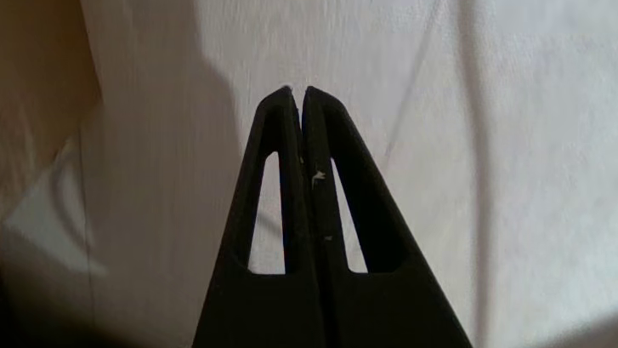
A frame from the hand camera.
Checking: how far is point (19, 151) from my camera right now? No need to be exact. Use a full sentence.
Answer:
Relative to the camera, point (19, 151) sits at a depth of 25 cm.
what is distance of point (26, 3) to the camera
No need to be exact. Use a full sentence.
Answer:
Point (26, 3) has a depth from the camera of 25 cm.
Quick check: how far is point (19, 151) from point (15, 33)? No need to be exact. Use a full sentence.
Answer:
Taking depth into account, point (19, 151) and point (15, 33) are 6 cm apart.
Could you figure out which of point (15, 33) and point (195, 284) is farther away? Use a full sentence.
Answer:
Comparing point (195, 284) and point (15, 33), the more distant object is point (195, 284).
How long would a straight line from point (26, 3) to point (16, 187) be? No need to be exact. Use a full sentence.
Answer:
The straight-line distance between point (26, 3) and point (16, 187) is 9 cm.
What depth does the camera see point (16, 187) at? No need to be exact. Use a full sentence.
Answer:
Point (16, 187) appears at a camera distance of 25 cm.
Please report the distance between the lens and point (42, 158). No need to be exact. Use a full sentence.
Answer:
In this image, the depth of point (42, 158) is roughly 27 cm.
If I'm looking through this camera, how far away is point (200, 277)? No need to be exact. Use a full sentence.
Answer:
Seen from the camera, point (200, 277) lies at a depth of 45 cm.
